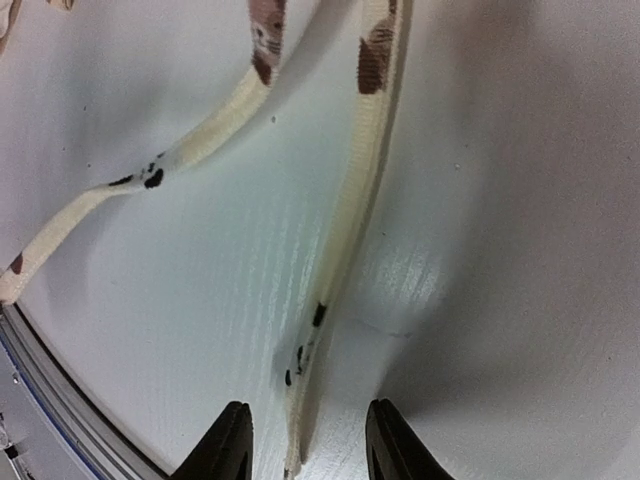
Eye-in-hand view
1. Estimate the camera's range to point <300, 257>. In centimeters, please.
~9.9 centimeters
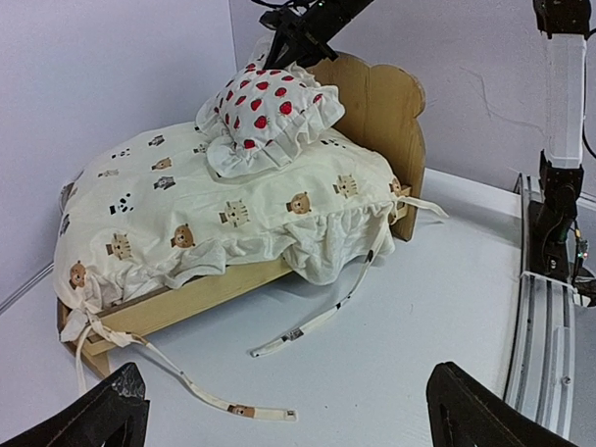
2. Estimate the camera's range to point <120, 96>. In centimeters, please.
~57.4 centimeters
